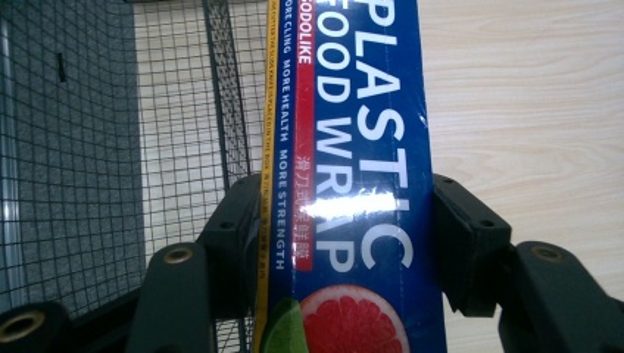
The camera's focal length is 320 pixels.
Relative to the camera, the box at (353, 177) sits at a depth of 84mm.
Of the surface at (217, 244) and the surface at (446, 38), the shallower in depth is the surface at (217, 244).
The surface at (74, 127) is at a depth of 896mm.
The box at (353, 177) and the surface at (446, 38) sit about 379mm from each other.
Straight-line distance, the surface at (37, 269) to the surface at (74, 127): 402mm.
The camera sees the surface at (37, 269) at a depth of 861mm.
